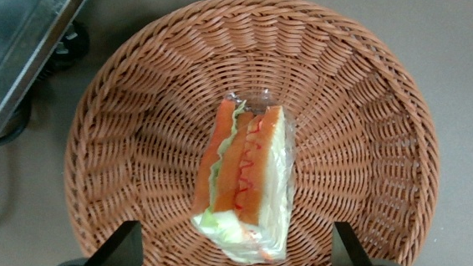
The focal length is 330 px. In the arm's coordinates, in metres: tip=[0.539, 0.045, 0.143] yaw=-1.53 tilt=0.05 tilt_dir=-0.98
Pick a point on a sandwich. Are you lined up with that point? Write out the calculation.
Sandwich: at (242, 179)
Going straight down, the gripper lands at: (240, 221)
Offset right in the image ≈ 0.002 m
Offset up in the image ≈ 0.016 m
Image right, in the arm's axes = (cos(yaw), sin(yaw)) = (cos(-1.53), sin(-1.53)) = (0.041, -0.999)
Image up, in the arm's axes = (-sin(yaw), cos(yaw)) = (0.999, 0.041)
Move = offset right × image right + offset up × image up = 0.002 × (0.041, -0.999) + 0.016 × (0.999, 0.041) = (0.016, -0.001) m
Goal = tip + move = (0.539, 0.045) + (0.016, -0.001) = (0.555, 0.044) m
Length of the move = √(0.016² + (-0.001)²) = 0.016 m
Lined up (within 0.02 m)? 0.016 < 0.02, so yes
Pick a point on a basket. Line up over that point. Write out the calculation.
Basket: at (353, 86)
Going straight down, the gripper lands at: (240, 221)
Offset right in the image ≈ 0.095 m
Offset up in the image ≈ 0.067 m
Image right, in the arm's axes = (cos(yaw), sin(yaw)) = (cos(-1.53), sin(-1.53)) = (0.041, -0.999)
Image up, in the arm's axes = (-sin(yaw), cos(yaw)) = (0.999, 0.041)
Move = offset right × image right + offset up × image up = 0.095 × (0.041, -0.999) + 0.067 × (0.999, 0.041) = (0.071, -0.092) m
Goal = tip + move = (0.539, 0.045) + (0.071, -0.092) = (0.610, -0.047) m
Length of the move = √(0.071² + (-0.092)²) = 0.116 m
Already lined up (within 0.02 m)? 0.116 ≥ 0.02, so no
